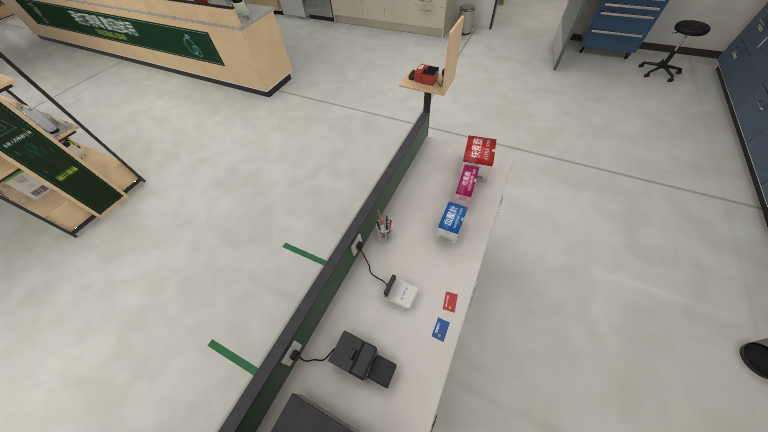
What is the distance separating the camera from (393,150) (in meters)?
3.12

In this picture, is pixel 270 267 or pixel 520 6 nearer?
pixel 270 267

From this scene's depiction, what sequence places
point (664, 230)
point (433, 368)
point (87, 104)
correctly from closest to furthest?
point (433, 368)
point (664, 230)
point (87, 104)

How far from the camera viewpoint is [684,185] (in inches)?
102.83

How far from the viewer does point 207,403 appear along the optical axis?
183.4 cm

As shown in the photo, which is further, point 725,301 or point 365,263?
point 725,301

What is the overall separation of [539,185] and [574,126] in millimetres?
1084

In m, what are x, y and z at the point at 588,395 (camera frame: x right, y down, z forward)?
(1.284, 1.127, 1.738)

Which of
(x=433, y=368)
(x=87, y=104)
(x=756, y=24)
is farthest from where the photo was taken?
(x=87, y=104)

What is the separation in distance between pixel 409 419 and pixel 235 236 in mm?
2226

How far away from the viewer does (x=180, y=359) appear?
1999mm

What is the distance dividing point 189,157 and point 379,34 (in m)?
3.67

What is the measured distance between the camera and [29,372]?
200.9cm

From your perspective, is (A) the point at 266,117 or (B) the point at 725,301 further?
(A) the point at 266,117

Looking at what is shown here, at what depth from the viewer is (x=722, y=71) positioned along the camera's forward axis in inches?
133.89

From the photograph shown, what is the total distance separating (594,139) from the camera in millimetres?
3034

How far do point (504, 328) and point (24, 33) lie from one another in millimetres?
10421

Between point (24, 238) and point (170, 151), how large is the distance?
4.970 feet

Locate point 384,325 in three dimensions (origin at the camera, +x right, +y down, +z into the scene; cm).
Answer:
(0.2, 47.8, 120.8)

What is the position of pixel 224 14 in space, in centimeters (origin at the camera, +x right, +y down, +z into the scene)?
(-179.4, -226.7, 311.3)

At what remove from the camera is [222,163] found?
316.8 cm

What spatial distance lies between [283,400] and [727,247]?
3406mm

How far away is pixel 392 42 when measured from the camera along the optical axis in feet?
15.18
